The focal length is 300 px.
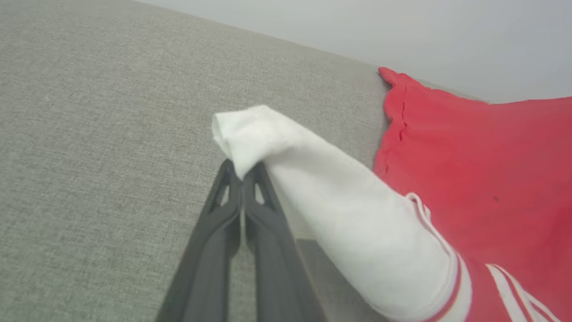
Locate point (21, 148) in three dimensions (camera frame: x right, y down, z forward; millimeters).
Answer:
(-158, -7, 160)

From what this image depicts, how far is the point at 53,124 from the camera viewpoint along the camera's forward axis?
7.01 inches

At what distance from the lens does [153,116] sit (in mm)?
209

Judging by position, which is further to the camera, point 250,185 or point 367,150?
point 367,150

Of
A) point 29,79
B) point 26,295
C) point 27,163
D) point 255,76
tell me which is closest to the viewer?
point 26,295

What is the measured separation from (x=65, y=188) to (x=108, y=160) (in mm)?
28

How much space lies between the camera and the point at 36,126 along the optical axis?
0.173 meters

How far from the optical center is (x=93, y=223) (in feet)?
0.483

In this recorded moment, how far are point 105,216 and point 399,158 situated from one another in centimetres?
22.7

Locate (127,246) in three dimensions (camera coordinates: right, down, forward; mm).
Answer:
(-81, 44, 146)

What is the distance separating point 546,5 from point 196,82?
0.646 m

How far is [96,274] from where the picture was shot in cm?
13.4

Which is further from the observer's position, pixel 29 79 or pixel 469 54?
pixel 469 54

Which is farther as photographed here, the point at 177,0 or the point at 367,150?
the point at 177,0

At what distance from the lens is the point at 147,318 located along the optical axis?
5.19 inches

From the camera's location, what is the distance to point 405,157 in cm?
26.9

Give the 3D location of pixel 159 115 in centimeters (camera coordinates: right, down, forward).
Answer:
(-9.4, -3.4, 21.1)

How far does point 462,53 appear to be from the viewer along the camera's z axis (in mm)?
597

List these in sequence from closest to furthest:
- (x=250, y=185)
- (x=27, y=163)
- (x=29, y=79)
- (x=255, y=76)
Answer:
(x=250, y=185), (x=27, y=163), (x=29, y=79), (x=255, y=76)

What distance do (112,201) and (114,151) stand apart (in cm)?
3.7

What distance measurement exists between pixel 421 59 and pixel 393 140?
16.23 inches

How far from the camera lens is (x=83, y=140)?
6.99 inches

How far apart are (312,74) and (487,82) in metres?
0.499
